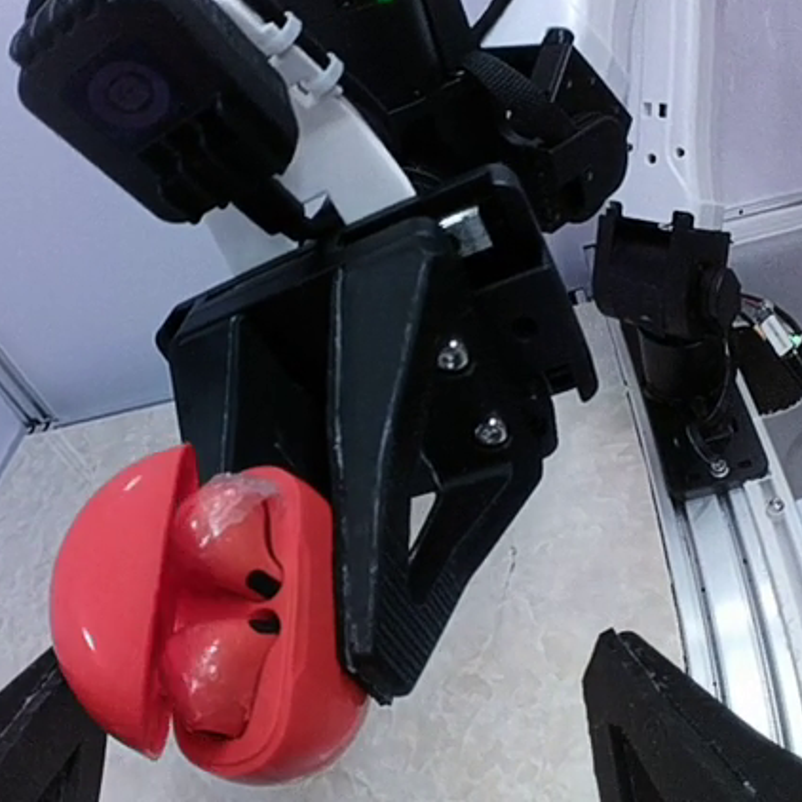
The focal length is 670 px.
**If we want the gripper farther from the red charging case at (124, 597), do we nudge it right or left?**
Right

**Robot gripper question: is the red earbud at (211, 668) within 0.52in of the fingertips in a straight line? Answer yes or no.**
No

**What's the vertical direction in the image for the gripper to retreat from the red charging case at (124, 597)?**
Down

